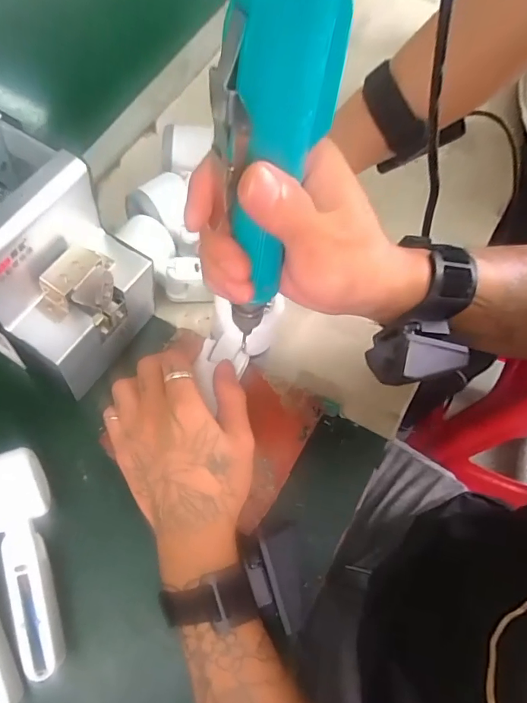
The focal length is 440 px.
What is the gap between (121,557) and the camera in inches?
13.34

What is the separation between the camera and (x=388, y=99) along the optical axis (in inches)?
15.62

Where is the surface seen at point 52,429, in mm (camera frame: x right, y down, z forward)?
(-197, 74, 367)

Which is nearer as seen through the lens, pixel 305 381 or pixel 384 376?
pixel 384 376

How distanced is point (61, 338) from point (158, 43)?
3.224 feet

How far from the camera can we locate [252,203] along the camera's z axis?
209 millimetres

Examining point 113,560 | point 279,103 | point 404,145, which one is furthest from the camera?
point 404,145

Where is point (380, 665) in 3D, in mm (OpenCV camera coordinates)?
(100, 278, 366)

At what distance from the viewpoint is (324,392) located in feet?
1.413

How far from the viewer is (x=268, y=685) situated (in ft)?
0.775

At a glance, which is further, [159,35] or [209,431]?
[159,35]

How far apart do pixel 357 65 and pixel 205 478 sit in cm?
57.4

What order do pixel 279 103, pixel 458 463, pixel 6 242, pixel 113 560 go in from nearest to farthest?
pixel 279 103 < pixel 6 242 < pixel 113 560 < pixel 458 463

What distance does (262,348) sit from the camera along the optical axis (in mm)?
398

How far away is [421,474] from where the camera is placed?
0.555 meters

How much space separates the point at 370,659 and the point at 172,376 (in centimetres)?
31.4

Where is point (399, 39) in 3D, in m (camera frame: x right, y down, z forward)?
(0.153, -0.375, 0.675)

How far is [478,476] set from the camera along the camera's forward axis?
1.010 meters

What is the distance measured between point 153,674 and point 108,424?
7.84 inches

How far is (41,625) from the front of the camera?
0.257m

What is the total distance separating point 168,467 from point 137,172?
386 millimetres

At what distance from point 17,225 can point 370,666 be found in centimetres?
46.3

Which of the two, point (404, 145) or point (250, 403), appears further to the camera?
point (404, 145)
